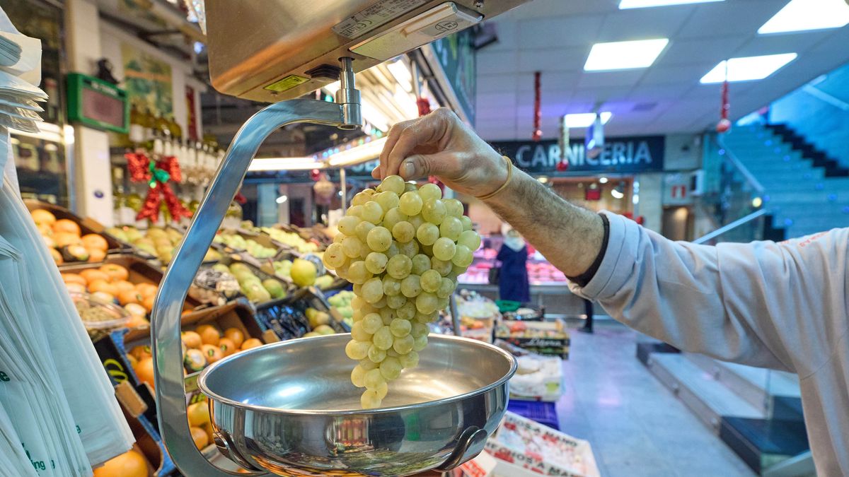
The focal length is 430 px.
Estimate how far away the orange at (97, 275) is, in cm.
184.2
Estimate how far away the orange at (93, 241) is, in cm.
205.3
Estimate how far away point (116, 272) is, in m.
1.950
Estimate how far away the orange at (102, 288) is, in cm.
174.6
